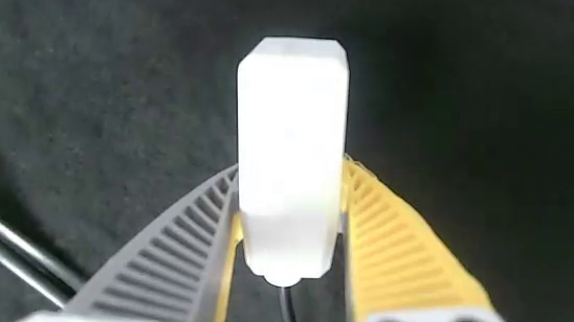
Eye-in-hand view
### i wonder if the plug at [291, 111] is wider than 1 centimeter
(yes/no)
Yes

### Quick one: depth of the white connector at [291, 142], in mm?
101 millimeters

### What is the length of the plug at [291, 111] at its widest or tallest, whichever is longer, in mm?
58 millimeters

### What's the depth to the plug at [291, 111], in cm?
9.8 centimeters

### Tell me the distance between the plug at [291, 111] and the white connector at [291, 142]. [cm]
0.7 centimeters

